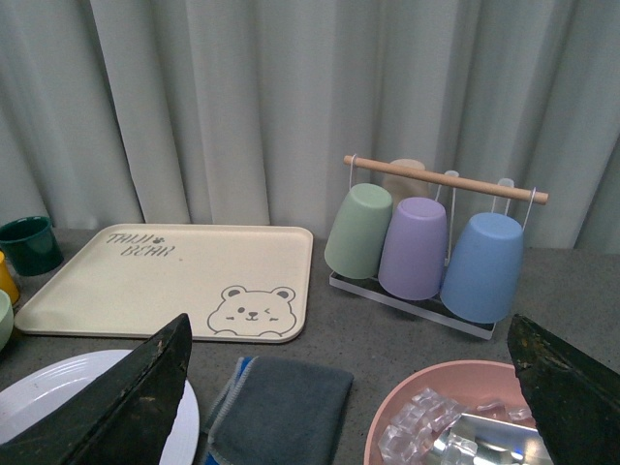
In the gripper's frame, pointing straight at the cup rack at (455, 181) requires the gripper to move down.
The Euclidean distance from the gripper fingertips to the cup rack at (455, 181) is 0.422m.
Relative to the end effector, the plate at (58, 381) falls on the left.
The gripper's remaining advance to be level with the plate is 0.194m.
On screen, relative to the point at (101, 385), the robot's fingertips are higher.
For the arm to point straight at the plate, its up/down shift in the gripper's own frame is 0.262m down.
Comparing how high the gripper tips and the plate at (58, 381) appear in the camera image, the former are higher.
